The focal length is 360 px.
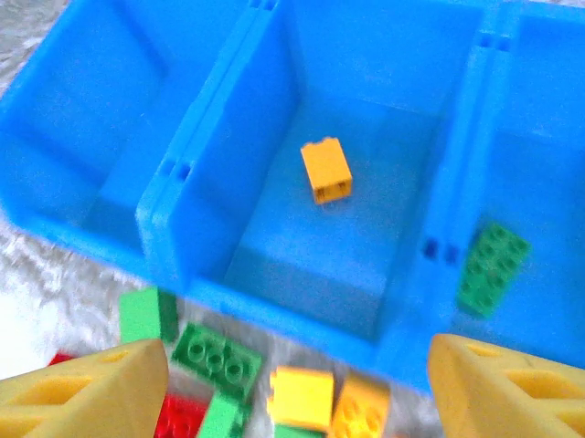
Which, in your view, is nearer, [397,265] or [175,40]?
[397,265]

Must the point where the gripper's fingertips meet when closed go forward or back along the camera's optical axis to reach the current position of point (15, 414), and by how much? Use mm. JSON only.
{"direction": "back", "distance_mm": 35}

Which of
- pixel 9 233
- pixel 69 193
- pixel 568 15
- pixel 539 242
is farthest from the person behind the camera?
pixel 9 233

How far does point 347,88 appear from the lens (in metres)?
0.327

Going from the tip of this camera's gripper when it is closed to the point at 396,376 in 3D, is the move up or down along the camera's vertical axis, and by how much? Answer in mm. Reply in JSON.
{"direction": "down", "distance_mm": 56}

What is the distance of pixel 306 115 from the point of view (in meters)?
0.335

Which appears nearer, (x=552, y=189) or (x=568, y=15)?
(x=568, y=15)

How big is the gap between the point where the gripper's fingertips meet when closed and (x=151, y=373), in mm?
36

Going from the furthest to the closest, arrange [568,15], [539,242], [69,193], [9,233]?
[9,233] > [69,193] > [539,242] > [568,15]

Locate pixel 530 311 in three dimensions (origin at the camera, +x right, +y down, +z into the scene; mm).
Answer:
(171, 67, 255)

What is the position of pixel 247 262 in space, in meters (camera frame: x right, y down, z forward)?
(-0.038, 0.035, 0.294)

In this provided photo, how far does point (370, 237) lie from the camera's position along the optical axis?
290 millimetres

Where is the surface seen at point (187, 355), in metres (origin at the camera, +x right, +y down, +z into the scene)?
(-0.078, 0.101, 0.263)

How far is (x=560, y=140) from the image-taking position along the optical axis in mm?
289

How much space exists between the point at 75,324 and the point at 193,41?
0.916 feet

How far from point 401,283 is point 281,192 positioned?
0.486 ft

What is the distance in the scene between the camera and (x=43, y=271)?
0.323m

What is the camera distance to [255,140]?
0.896 feet

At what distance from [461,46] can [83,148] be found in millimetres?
310

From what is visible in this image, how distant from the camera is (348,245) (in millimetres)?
290

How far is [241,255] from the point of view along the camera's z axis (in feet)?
0.971

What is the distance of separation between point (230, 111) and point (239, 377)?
0.181 meters

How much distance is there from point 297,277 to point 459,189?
14.7 cm

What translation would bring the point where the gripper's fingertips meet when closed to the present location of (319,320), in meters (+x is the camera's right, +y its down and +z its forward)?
(0.019, 0.042, 0.179)

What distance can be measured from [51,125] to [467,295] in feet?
1.096

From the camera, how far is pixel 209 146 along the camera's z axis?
0.708 feet

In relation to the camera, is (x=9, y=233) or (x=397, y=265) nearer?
(x=397, y=265)
